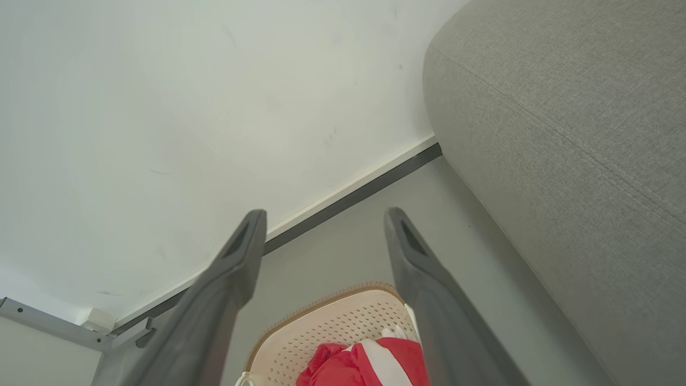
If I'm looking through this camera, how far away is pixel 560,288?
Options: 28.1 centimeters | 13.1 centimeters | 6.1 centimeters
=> 28.1 centimeters
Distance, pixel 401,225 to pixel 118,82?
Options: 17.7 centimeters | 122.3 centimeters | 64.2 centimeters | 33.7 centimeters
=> 64.2 centimeters
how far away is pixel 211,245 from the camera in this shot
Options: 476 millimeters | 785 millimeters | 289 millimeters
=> 785 millimeters
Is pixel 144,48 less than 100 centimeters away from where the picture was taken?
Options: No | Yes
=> Yes
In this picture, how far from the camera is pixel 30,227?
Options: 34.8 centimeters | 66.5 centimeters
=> 66.5 centimeters
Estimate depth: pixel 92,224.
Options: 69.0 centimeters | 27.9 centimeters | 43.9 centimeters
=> 69.0 centimeters
